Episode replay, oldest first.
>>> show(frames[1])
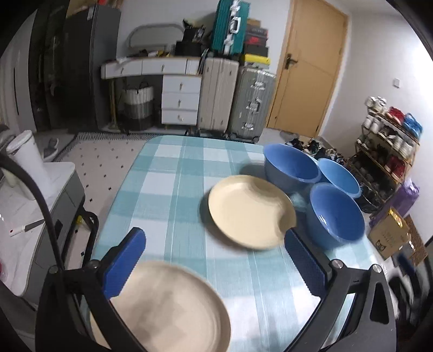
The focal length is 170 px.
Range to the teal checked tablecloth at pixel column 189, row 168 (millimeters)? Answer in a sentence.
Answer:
The distance from the camera to the teal checked tablecloth at pixel column 189, row 168 comes out to 447 mm.
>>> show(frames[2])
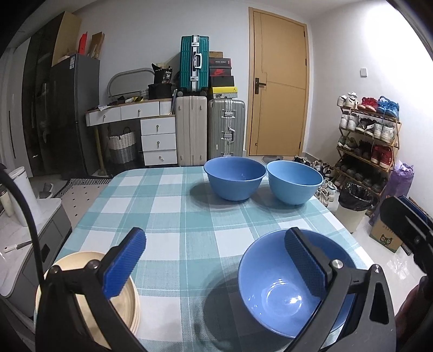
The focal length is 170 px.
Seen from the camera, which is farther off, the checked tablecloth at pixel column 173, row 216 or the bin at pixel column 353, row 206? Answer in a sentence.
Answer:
Given the checked tablecloth at pixel column 173, row 216 and the bin at pixel column 353, row 206, the farther one from the lens is the bin.
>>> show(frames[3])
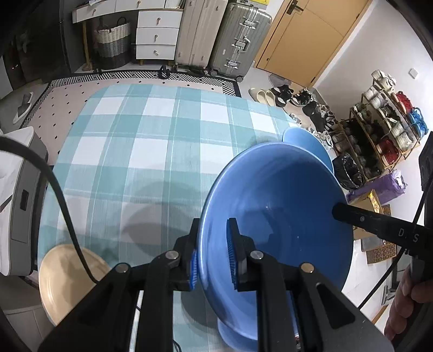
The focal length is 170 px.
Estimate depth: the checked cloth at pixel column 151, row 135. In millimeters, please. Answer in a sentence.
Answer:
The checked cloth at pixel column 151, row 135 sits 347 mm from the camera.
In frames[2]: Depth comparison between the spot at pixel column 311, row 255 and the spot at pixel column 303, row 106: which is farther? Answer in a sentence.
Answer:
Of the spot at pixel column 311, row 255 and the spot at pixel column 303, row 106, the one with the larger depth is the spot at pixel column 303, row 106.
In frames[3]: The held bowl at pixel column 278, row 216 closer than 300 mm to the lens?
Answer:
yes
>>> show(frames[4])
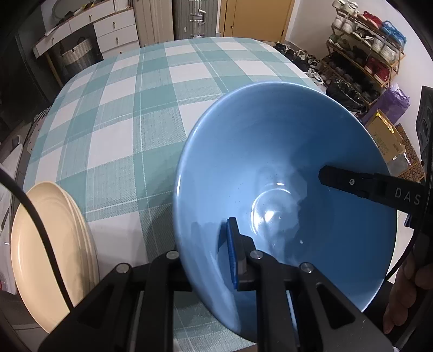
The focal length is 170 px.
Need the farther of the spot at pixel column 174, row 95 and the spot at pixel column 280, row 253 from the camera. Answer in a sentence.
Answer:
Of the pair the spot at pixel column 174, row 95 and the spot at pixel column 280, row 253, the one farther out is the spot at pixel column 174, row 95.
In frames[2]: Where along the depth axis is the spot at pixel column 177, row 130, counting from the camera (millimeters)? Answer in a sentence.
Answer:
The distance from the camera to the spot at pixel column 177, row 130 is 1485 mm.
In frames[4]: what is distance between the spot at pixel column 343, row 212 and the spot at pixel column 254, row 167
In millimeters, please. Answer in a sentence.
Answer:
Measured in 3D, the distance from the spot at pixel column 343, row 212 to the spot at pixel column 254, row 167 is 103 mm.
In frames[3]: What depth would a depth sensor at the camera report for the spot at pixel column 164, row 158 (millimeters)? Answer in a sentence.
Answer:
Looking through the camera, the spot at pixel column 164, row 158 is about 331 mm away.
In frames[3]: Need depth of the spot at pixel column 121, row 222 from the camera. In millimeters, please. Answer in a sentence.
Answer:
The camera is separated from the spot at pixel column 121, row 222 by 256 mm.
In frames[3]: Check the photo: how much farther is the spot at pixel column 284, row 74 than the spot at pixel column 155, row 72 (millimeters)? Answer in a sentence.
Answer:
How much farther the spot at pixel column 284, row 74 is than the spot at pixel column 155, row 72 from the camera: 555 mm.
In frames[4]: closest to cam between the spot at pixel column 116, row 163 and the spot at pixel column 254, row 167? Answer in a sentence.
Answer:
The nearer to the camera, of the spot at pixel column 116, row 163 and the spot at pixel column 254, row 167, is the spot at pixel column 254, row 167.
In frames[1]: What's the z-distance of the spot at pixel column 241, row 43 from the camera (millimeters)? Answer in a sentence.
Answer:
The range from the camera to the spot at pixel column 241, row 43 is 1072 mm.
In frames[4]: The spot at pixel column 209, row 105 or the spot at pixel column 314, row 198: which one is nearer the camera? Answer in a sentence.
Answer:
Looking at the spot at pixel column 209, row 105 and the spot at pixel column 314, row 198, the camera sits closer to the spot at pixel column 314, row 198.
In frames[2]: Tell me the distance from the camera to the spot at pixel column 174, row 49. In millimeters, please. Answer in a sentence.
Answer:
The camera sees the spot at pixel column 174, row 49 at a depth of 1476 mm.
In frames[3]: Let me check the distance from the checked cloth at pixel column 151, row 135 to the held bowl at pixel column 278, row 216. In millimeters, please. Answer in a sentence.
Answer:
The Euclidean distance from the checked cloth at pixel column 151, row 135 to the held bowl at pixel column 278, row 216 measures 309 mm.
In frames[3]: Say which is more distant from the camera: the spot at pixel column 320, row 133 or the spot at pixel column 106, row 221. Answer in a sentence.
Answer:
Of the spot at pixel column 320, row 133 and the spot at pixel column 106, row 221, the one farther from the camera is the spot at pixel column 320, row 133.
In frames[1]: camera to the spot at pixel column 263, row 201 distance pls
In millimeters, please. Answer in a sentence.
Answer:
The scene depth at the spot at pixel column 263, row 201 is 385 mm.
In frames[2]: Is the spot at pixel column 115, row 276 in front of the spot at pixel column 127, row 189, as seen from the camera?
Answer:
yes
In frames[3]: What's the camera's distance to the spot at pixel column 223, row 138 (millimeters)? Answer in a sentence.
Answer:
The depth of the spot at pixel column 223, row 138 is 395 mm.
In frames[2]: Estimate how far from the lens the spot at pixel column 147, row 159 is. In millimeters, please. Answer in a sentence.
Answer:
The photo places the spot at pixel column 147, row 159 at a depth of 1571 mm.
